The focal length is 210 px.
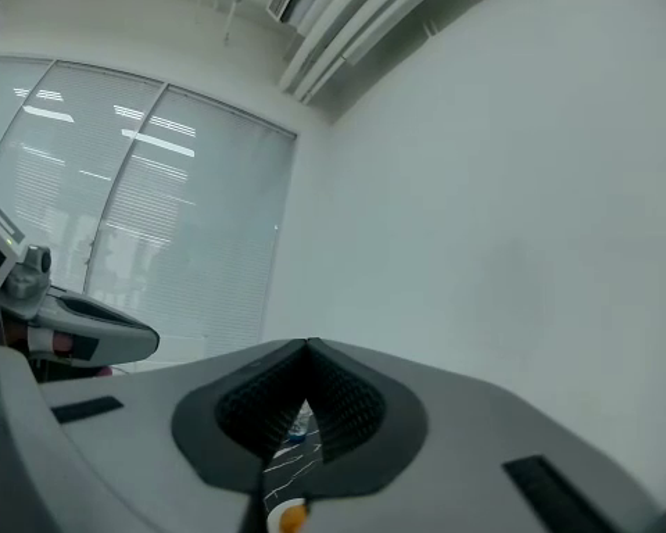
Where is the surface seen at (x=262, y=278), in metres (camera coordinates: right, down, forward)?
(-0.466, 0.086, 1.358)

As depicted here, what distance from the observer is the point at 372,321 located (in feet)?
3.065

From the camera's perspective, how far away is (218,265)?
1.189 meters

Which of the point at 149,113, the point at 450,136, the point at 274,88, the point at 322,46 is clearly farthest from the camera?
the point at 274,88

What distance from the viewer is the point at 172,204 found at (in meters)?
1.022

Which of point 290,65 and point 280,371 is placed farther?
point 290,65

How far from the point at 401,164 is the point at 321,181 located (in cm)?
82.7

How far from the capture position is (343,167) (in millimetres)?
1375

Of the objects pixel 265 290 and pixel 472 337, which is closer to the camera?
pixel 472 337

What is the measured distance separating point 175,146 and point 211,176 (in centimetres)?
33.7

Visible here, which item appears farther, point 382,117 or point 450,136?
point 382,117

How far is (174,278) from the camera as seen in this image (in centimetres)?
103.7

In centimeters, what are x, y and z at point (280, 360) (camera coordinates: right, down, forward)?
(-2.1, 3.9, 8.2)

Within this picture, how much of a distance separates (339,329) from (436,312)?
53.6 centimetres

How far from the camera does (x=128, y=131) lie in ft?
2.649

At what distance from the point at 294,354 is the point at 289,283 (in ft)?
4.499

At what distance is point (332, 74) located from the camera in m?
1.212

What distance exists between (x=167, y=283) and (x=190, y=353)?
429 mm

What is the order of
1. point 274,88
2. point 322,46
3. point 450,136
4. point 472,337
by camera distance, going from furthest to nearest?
1. point 274,88
2. point 322,46
3. point 450,136
4. point 472,337

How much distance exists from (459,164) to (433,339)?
642mm

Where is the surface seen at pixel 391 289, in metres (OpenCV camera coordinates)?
(0.247, 0.098, 0.879)

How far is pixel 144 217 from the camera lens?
0.931m

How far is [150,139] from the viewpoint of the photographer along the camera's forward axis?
90.5 cm
